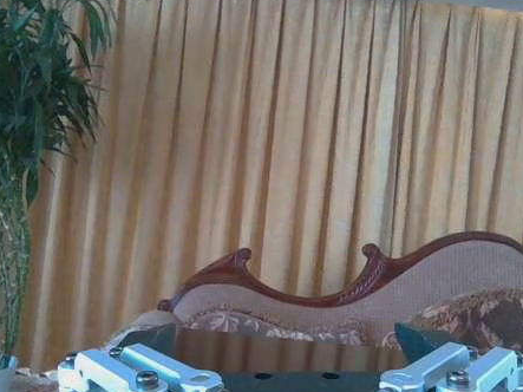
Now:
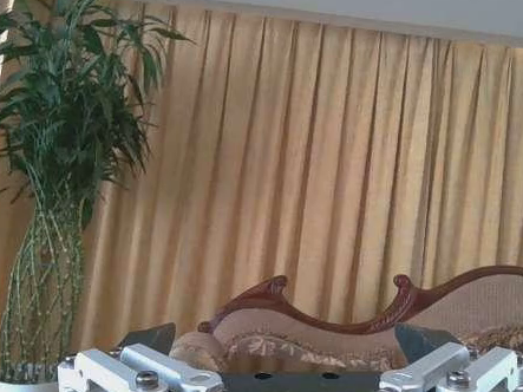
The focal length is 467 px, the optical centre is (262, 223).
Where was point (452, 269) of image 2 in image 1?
[421, 237]
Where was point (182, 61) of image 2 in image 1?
[134, 23]
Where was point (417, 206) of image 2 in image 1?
[385, 173]
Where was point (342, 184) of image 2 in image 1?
[308, 152]
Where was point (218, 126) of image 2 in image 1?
[176, 93]
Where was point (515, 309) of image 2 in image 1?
[485, 276]
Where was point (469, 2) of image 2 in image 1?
out of view
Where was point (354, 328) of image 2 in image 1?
[323, 301]
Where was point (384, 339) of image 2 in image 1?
[354, 311]
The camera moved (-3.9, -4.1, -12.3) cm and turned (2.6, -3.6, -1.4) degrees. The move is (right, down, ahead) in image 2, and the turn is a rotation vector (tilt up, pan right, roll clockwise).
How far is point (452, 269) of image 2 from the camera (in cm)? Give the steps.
Match in image 1: (421, 237)
Lens distortion: small
With the camera's turn undone = (421, 237) rotated by (-2.6, 3.6, 1.4) degrees = (454, 263)
Parallax in y = 263 - 269 = -6 px, too small to triangulate
Depth by eye: about 265.1 cm
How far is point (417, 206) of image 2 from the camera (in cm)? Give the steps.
Match in image 1: (385, 173)
Lens distortion: small
With the camera's turn undone = (385, 173) rotated by (-2.6, 3.6, 1.4) degrees = (417, 197)
Parallax in y = 197 - 206 = -9 px, too small to triangulate
Depth by eye: about 257.6 cm
